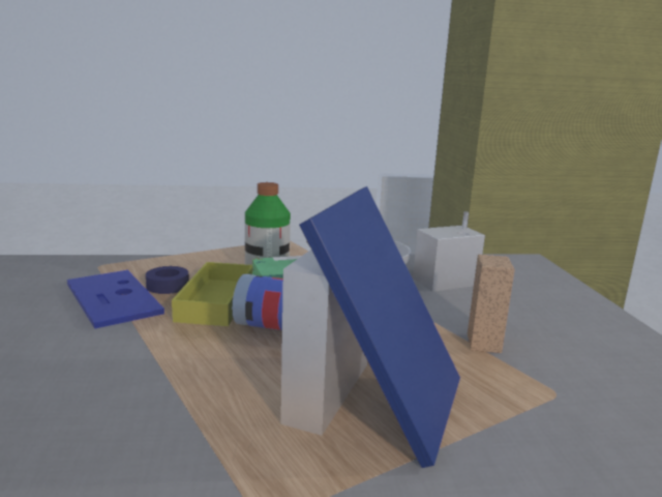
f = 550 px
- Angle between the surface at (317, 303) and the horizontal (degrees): 90 deg
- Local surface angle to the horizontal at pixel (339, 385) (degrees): 90 deg
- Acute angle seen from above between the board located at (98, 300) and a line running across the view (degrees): 55 deg
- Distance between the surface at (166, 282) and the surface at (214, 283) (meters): 0.07 m
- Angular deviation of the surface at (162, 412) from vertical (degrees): 90 deg
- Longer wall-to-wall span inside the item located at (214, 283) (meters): 0.13 m
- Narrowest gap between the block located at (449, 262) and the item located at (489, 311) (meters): 0.13 m
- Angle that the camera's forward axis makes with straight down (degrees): 72 deg
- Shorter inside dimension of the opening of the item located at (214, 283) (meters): 0.06 m
